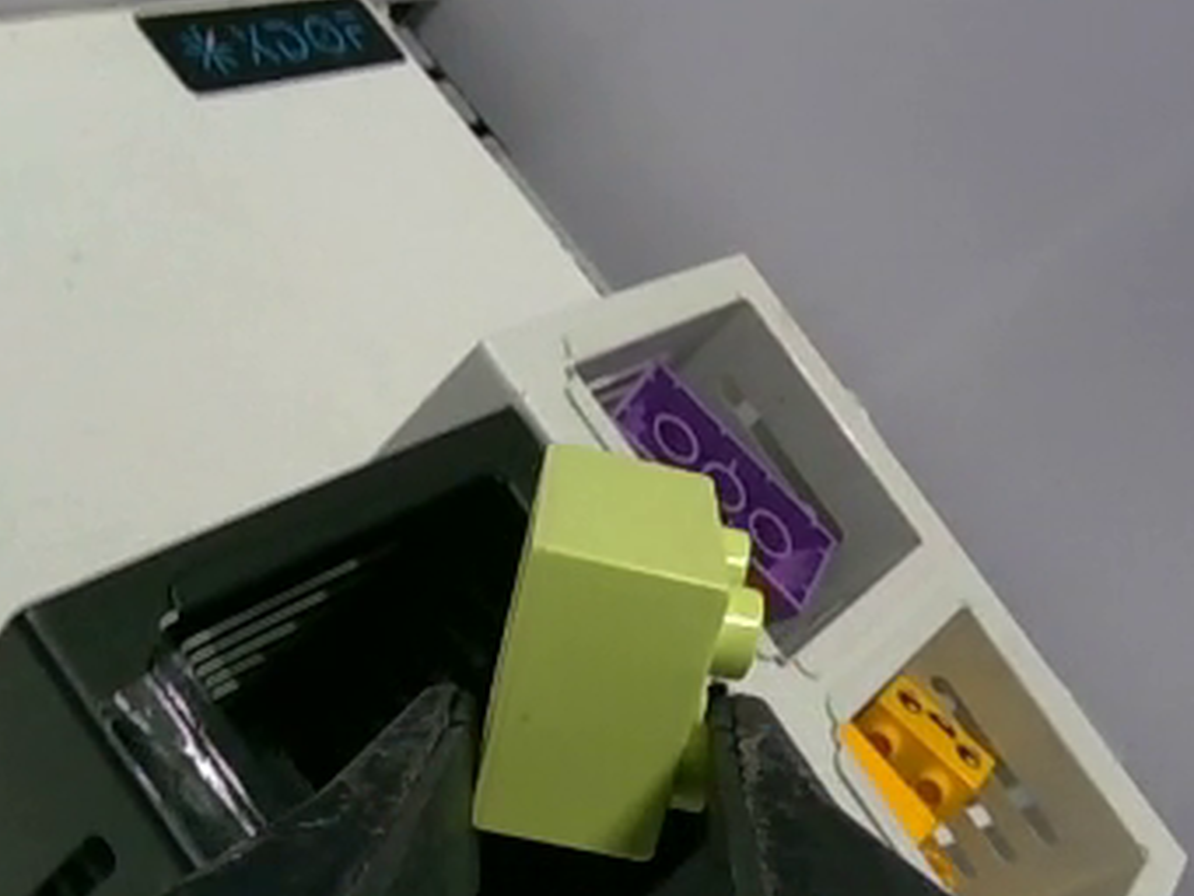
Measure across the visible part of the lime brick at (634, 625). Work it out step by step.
Actual size ≈ 4.2 cm
Edges: (585, 853), (669, 467)
Size in pixels = √((669 − 585)² + (853 − 467)²) = 395 px
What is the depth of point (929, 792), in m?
0.329
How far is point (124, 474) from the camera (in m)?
0.355
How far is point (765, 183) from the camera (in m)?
0.541
